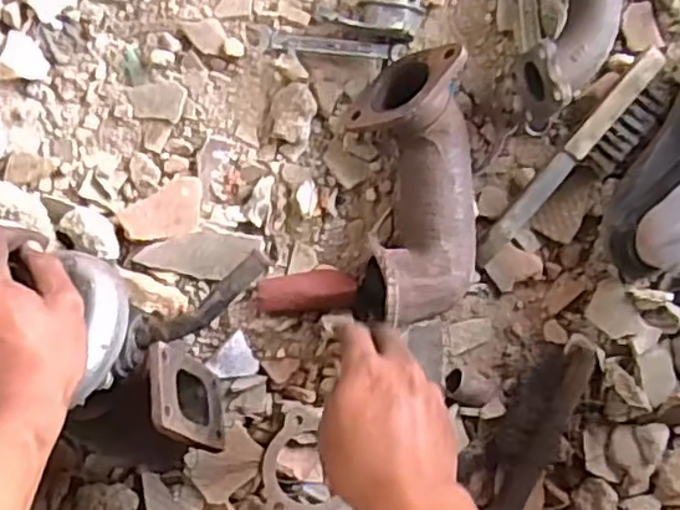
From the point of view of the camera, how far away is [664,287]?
0.674 metres

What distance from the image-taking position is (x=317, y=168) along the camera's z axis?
651 millimetres

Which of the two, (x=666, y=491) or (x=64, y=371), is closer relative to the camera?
(x=64, y=371)

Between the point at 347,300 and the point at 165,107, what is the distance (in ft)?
0.738

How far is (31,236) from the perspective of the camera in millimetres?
510

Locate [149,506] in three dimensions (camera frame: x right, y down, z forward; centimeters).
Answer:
(-15.9, 21.0, 63.2)

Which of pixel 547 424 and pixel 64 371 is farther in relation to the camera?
pixel 547 424

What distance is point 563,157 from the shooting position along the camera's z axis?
2.049ft

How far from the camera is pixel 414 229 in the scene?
0.616m

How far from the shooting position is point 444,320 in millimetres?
666

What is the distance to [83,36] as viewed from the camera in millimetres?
642

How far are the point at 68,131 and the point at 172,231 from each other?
126mm

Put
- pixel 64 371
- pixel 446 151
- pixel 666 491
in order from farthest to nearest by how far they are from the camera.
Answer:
pixel 666 491
pixel 446 151
pixel 64 371

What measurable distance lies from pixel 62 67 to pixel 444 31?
1.081ft

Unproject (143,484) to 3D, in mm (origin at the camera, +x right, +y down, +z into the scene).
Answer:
(-165, 193, 636)

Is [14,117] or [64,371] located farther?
[14,117]

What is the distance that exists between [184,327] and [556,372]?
0.328 meters

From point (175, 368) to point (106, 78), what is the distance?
0.885 ft

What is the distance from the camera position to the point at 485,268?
2.137 ft

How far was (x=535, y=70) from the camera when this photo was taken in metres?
0.600

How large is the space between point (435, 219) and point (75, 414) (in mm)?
309

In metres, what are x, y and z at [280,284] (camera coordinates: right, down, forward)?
(-0.051, 0.025, 0.642)

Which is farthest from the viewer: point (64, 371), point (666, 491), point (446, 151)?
point (666, 491)
